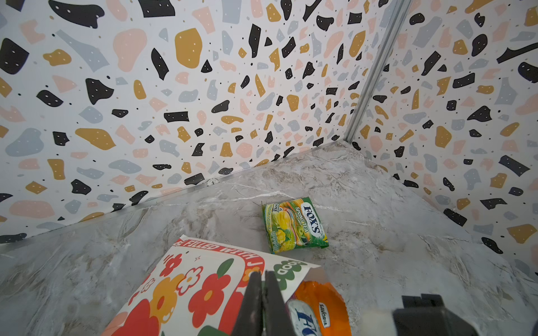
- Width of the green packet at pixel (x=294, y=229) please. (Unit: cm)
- 14.1 centimeters.
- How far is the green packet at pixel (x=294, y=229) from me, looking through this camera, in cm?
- 45.1 centimeters.
